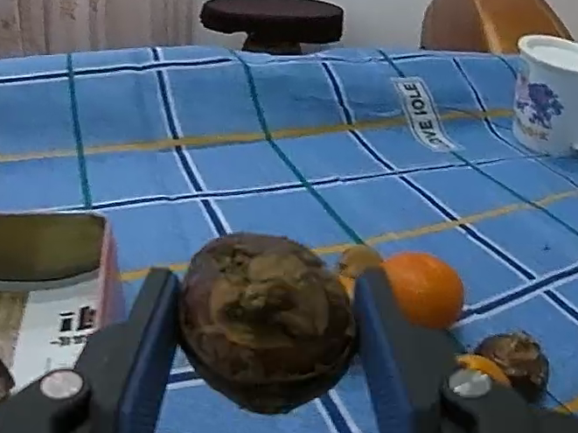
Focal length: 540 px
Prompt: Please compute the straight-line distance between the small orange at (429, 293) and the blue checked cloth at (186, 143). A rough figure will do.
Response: 24 cm

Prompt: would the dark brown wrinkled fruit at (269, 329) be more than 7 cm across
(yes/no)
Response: no

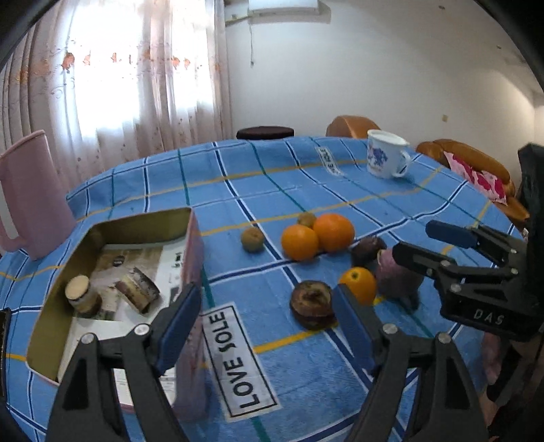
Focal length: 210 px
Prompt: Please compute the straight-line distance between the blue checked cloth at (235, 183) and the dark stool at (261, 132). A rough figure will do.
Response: 176 cm

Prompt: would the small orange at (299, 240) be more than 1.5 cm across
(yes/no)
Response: yes

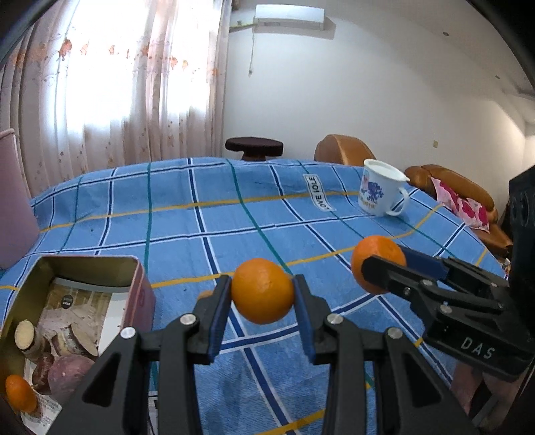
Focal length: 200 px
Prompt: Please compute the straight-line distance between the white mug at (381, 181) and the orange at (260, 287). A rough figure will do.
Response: 34 cm

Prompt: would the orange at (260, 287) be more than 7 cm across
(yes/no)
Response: no

